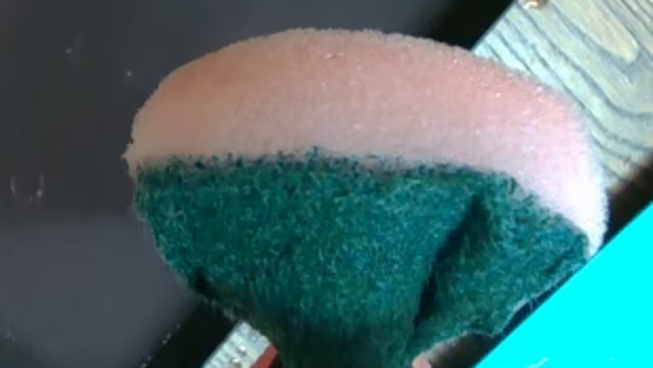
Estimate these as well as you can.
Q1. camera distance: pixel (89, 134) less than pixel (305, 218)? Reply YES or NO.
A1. NO.

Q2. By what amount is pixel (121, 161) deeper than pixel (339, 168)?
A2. 18.8 centimetres.

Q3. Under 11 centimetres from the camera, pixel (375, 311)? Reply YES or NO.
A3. YES.

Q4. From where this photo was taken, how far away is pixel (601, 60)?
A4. 28.0 centimetres.

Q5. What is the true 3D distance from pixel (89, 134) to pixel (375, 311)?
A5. 20.1 centimetres.

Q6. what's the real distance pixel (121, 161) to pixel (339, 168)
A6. 20.3 centimetres.

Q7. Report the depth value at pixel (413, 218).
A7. 6.7 centimetres.

